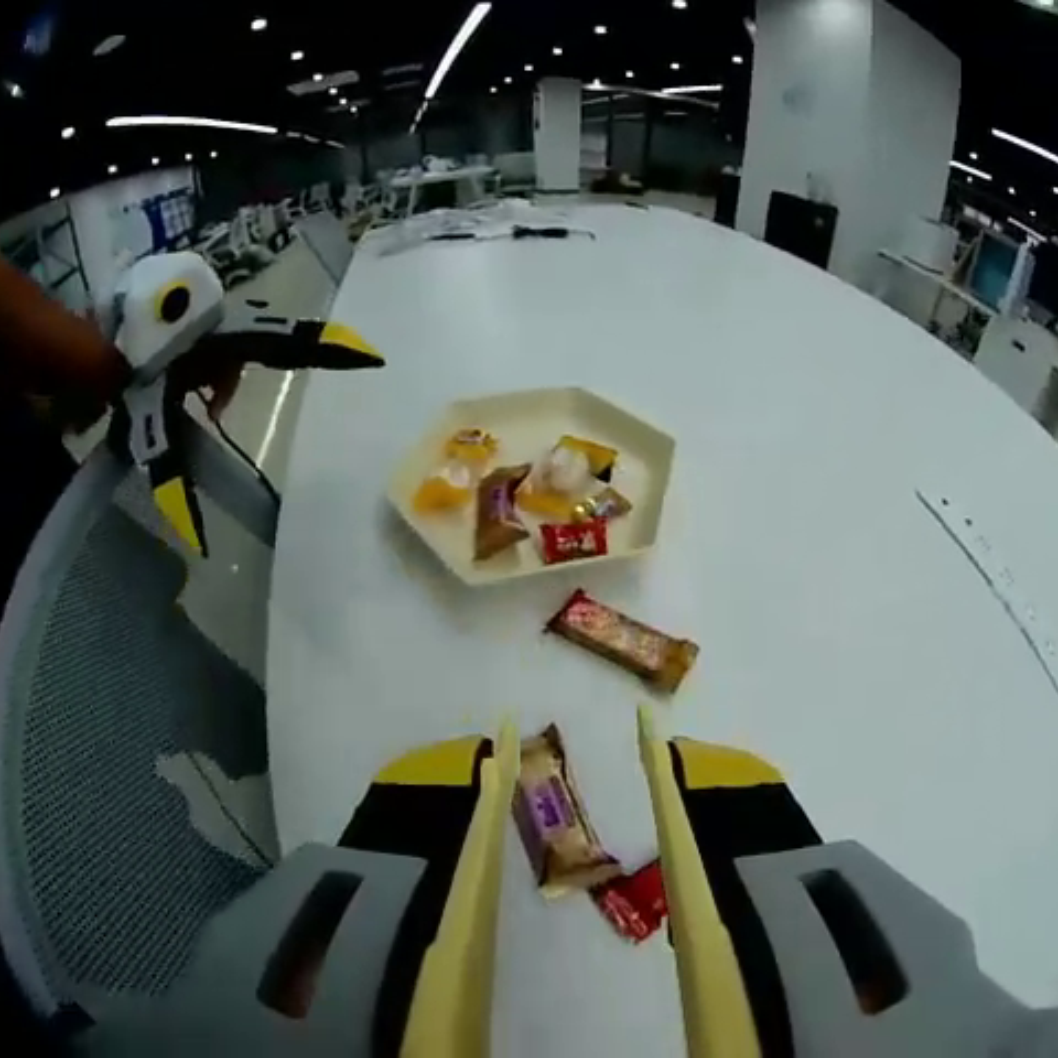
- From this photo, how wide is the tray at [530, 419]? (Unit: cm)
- 21.3 centimetres
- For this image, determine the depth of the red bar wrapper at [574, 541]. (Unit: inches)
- 11.7 inches
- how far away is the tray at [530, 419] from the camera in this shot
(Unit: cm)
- 40.0 centimetres
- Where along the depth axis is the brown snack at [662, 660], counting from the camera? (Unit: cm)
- 25.4 centimetres
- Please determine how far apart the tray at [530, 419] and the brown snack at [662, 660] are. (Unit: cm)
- 24.4 centimetres
